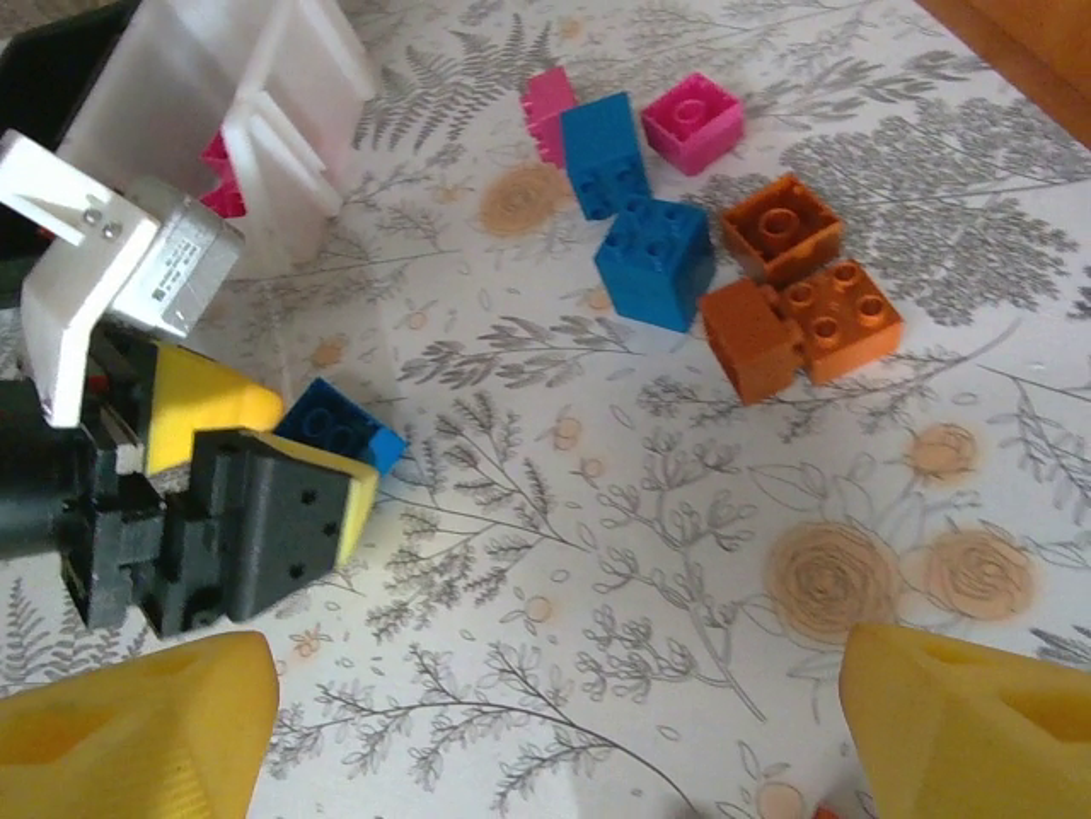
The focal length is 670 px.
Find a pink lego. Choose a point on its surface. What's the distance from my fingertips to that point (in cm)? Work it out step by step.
Where the fingertips would meet: pixel (558, 662), depth ≈ 9.3 cm
Pink lego: pixel (694, 123), depth ≈ 28.0 cm
Ahead = object depth − fingertip depth = 28.0 − 9.3 = 18.7 cm
Right of the fingertips ≈ 6.0 cm
Down from the fingertips ≈ -15.6 cm
Total distance = √(ahead² + right² + down²) = √(18.7² + 6.0² + (-15.6)²) = 25.1 cm
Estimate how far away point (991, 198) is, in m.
0.245
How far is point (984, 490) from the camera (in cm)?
20.4
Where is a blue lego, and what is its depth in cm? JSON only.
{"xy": [653, 260], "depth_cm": 23.2}
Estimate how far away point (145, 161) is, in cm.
37.3
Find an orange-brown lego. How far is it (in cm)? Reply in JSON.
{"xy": [781, 231], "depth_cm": 25.2}
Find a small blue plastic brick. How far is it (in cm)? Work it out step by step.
Location: (604, 162)
Edge pixels: (567, 166), (638, 149)
Span in the image = √((638 − 567)² + (166 − 149)²) = 73 px
Physical span ≈ 3.0 cm
Distance from the camera = focal length × physical span / span in the image = 670 × 3.0 / 73 = 27.5 cm
